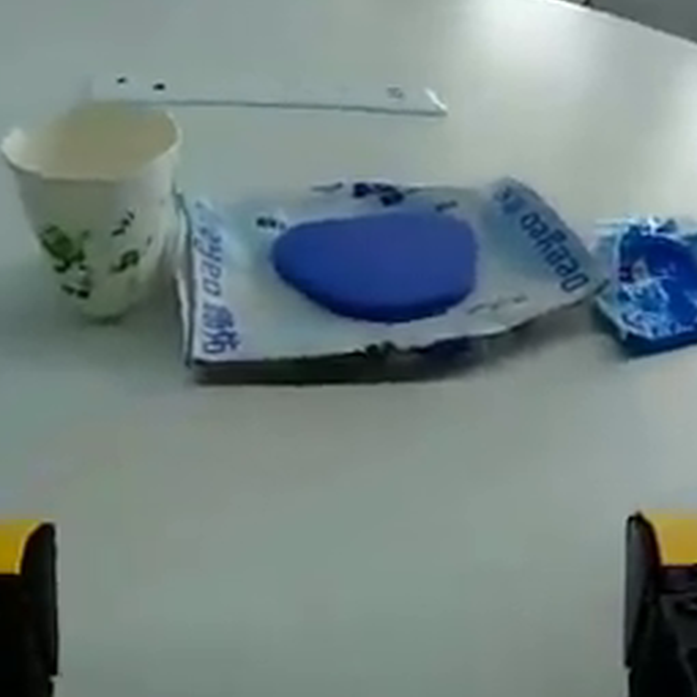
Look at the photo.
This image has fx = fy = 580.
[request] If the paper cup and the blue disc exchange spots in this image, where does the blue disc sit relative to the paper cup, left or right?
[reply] left
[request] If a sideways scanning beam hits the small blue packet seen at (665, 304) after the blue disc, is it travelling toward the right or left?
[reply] right
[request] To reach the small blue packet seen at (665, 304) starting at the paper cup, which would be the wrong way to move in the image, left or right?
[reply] left
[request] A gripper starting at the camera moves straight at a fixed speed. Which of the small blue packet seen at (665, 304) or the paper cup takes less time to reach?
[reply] the paper cup
